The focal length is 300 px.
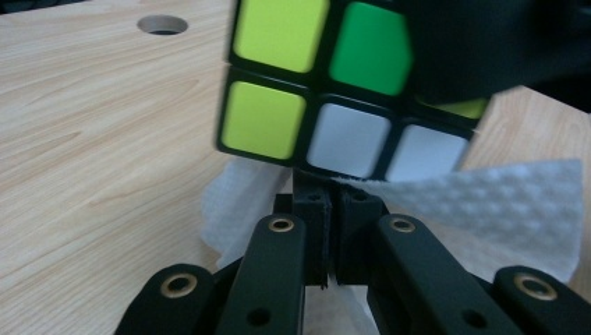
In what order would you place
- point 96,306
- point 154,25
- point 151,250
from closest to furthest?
point 96,306 < point 151,250 < point 154,25

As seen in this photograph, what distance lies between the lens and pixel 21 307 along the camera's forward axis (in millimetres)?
126

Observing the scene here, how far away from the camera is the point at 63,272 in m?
0.138

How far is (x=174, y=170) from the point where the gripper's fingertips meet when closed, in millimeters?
113

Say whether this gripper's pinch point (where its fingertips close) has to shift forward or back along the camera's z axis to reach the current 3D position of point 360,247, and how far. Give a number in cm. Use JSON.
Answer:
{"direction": "back", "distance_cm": 3.5}

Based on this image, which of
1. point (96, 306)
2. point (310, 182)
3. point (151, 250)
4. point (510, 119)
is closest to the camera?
point (310, 182)

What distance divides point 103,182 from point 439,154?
178 mm

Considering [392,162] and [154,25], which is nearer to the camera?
[392,162]

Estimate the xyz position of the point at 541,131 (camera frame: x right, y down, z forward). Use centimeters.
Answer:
(24.0, -3.5, 29.3)

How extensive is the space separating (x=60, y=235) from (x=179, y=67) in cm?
16.9

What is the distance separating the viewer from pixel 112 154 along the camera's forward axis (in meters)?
0.188

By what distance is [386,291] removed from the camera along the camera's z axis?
2.72 inches

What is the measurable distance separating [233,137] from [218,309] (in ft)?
0.116

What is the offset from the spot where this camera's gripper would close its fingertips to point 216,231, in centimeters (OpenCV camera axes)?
(-4.9, 2.4, 3.9)

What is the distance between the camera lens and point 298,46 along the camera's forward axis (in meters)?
0.058

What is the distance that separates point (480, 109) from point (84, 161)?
205 millimetres

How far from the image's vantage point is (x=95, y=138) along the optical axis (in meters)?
0.195

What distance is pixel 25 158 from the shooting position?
17.6cm

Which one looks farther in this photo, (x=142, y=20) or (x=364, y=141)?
(x=142, y=20)

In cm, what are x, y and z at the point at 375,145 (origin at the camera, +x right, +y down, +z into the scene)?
(1.8, -0.5, 6.7)

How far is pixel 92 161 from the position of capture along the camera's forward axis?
183mm

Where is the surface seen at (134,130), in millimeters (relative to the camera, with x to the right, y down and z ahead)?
(-110, -26, 206)

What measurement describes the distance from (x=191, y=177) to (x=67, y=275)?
7.7 centimetres

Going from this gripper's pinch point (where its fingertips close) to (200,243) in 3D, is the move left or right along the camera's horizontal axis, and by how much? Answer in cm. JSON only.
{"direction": "left", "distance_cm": 5.9}

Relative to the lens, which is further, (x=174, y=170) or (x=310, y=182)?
(x=174, y=170)

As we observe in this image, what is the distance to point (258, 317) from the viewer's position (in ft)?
0.162
